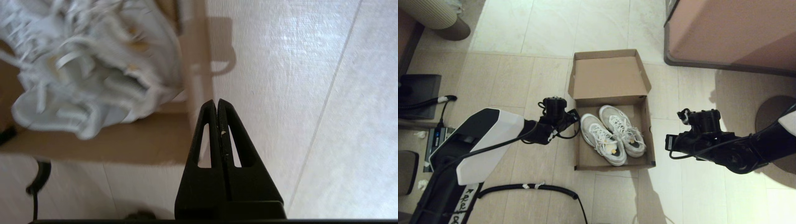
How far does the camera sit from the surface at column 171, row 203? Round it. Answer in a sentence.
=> I'd estimate 0.49 m.
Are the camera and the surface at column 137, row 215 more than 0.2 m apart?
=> Yes.
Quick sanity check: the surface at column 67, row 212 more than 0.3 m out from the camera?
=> Yes.
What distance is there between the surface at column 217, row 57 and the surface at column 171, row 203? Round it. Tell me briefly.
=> About 0.38 m.
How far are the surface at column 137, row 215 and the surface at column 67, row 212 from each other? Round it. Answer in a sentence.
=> I'd say 0.24 m.
